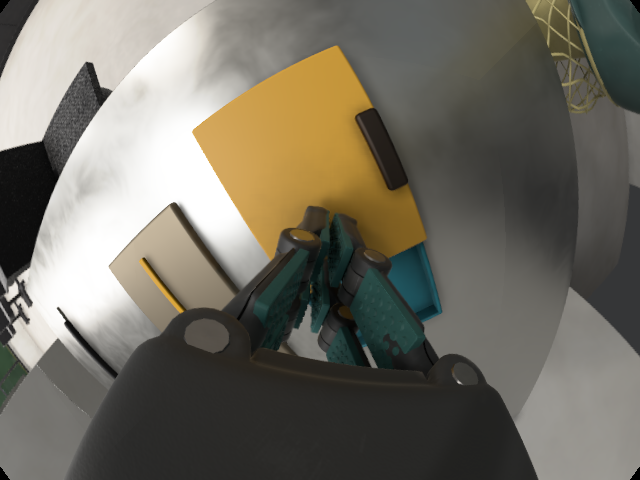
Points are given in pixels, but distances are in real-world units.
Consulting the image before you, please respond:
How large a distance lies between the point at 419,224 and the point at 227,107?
5.64 inches

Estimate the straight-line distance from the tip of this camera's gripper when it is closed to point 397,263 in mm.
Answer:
84

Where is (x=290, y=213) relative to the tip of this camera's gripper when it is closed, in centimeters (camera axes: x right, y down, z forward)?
(-1.8, -2.8, 1.7)

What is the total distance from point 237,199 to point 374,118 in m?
0.10

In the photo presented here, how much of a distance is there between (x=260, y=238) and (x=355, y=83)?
114mm

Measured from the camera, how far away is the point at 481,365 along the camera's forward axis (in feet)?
0.86

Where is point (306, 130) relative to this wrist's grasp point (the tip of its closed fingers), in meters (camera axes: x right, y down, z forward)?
(-0.007, -0.075, -0.003)

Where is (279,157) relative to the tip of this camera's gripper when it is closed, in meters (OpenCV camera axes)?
(-0.024, -0.060, 0.003)

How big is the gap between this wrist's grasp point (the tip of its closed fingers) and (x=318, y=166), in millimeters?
55

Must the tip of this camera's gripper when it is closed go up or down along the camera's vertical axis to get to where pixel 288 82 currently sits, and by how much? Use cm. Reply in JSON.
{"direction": "up", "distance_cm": 10.2}

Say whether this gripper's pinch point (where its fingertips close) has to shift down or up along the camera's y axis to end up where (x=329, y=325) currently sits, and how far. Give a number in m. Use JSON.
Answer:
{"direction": "down", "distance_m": 0.026}

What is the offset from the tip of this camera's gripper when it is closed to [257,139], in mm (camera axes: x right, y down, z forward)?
(-36, -71, -2)

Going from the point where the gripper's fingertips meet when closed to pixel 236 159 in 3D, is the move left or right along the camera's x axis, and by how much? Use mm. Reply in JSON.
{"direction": "left", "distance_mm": 50}

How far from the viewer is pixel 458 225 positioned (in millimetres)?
174

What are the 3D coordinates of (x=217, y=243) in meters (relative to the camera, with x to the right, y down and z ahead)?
(-0.083, 0.003, 0.180)

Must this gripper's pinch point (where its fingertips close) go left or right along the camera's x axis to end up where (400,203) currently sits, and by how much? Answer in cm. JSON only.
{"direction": "right", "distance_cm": 5.1}

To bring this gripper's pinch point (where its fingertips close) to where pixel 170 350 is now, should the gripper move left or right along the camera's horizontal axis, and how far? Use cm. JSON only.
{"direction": "left", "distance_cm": 2.2}

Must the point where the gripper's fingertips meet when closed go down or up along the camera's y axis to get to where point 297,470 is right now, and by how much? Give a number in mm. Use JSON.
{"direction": "down", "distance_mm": 15}

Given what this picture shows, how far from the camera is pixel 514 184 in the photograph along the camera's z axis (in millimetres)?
158

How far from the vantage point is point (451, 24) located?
0.11 m
